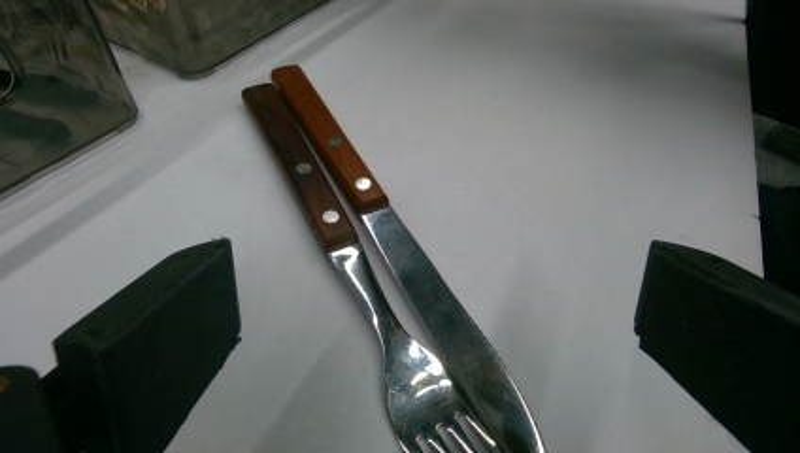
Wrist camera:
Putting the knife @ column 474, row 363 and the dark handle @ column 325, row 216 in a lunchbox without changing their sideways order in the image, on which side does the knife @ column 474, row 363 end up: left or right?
right
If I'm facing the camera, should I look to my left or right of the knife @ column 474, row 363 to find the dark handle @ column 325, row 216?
right
